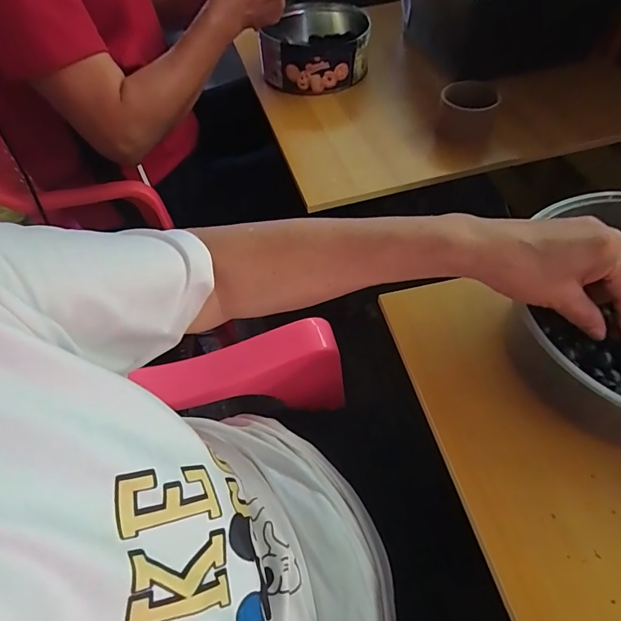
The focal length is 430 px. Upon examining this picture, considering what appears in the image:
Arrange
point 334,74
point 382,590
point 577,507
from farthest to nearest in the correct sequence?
1. point 334,74
2. point 382,590
3. point 577,507

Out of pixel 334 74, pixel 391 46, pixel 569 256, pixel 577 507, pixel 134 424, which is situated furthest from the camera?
pixel 391 46

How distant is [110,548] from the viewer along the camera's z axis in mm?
194

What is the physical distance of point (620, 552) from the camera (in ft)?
1.012

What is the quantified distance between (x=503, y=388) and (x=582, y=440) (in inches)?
2.78

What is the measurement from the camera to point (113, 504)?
20.3 centimetres

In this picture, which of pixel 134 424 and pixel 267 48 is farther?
pixel 267 48

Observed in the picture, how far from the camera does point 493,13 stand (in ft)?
2.235

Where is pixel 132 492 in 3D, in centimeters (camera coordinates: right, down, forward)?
(-9.0, 9.2, 21.3)

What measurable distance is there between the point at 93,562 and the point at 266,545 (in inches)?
5.88

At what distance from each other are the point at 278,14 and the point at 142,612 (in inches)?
29.42

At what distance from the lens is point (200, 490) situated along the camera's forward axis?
0.787 ft

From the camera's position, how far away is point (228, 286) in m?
0.338

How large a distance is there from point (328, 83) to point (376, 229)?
1.806ft

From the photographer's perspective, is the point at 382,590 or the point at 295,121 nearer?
the point at 382,590

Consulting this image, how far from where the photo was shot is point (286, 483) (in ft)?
1.235

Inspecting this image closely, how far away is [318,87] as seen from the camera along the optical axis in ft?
2.473

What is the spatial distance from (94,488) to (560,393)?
357mm

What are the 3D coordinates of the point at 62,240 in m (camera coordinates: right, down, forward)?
(-0.151, -0.042, 0.259)

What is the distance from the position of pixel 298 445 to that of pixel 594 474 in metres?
0.259

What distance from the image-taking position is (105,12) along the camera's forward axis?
0.626 meters

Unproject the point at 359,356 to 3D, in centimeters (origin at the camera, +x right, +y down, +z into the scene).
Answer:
(11.6, 11.1, 102.1)

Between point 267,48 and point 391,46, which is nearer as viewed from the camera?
point 267,48
